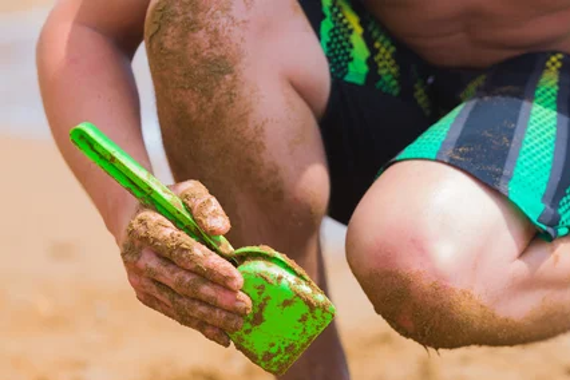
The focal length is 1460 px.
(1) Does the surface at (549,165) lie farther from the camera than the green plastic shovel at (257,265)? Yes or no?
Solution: Yes
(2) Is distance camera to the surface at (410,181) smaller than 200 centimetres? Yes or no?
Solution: Yes
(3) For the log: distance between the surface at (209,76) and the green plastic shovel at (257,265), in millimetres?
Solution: 219 millimetres or so.
